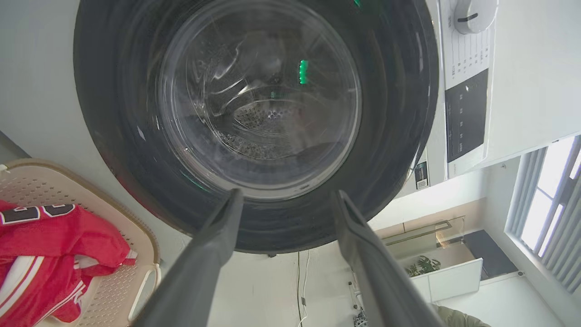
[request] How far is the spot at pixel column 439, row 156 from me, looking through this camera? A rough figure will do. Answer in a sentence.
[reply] The camera sees the spot at pixel column 439, row 156 at a depth of 39 cm.
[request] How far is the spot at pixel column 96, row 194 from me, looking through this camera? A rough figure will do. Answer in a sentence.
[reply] The camera sees the spot at pixel column 96, row 194 at a depth of 37 cm.
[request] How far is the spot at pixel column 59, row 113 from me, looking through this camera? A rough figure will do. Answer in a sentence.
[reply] The camera sees the spot at pixel column 59, row 113 at a depth of 30 cm.
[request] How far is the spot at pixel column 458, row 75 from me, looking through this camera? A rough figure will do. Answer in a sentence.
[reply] The camera sees the spot at pixel column 458, row 75 at a depth of 31 cm.
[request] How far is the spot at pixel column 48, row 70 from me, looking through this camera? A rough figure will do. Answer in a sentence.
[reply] The camera sees the spot at pixel column 48, row 70 at a depth of 27 cm.
